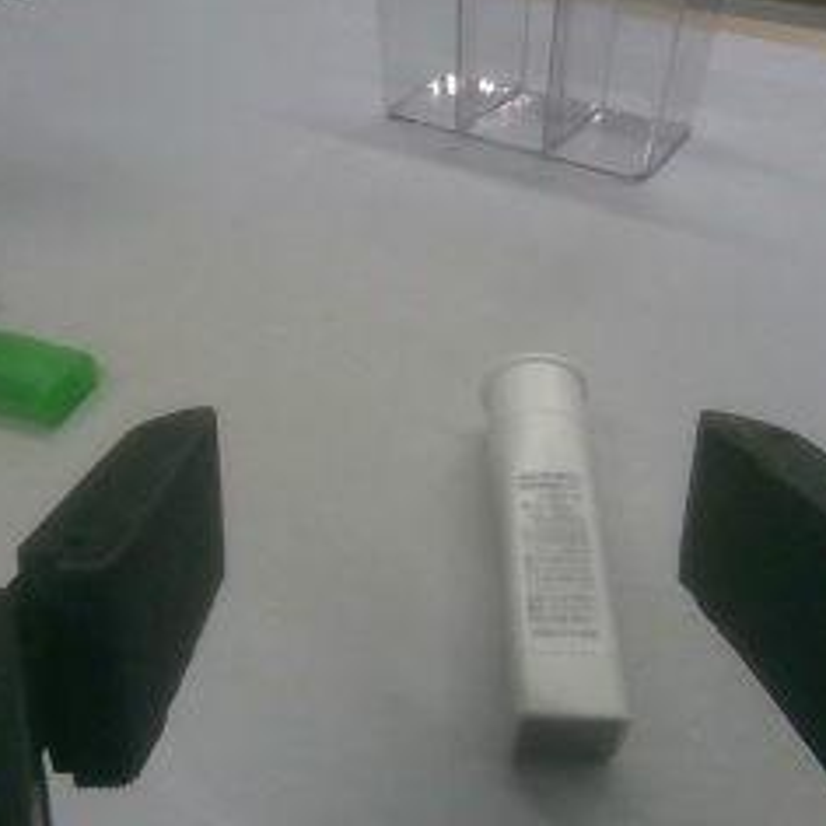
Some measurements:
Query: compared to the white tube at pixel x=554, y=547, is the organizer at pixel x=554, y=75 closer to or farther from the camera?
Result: Farther
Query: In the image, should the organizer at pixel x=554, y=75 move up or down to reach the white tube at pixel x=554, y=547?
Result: Down
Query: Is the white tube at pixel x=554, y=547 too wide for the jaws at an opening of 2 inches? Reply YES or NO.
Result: NO
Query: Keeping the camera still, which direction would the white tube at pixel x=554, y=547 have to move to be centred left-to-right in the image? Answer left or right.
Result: Left
